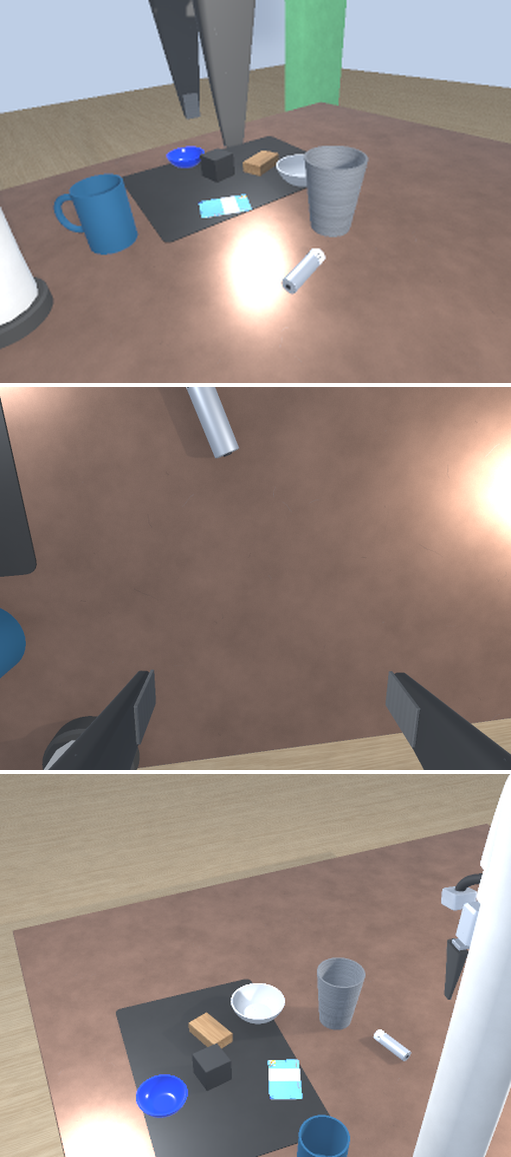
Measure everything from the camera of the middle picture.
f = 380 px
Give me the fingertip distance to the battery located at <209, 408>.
~23.4 centimetres
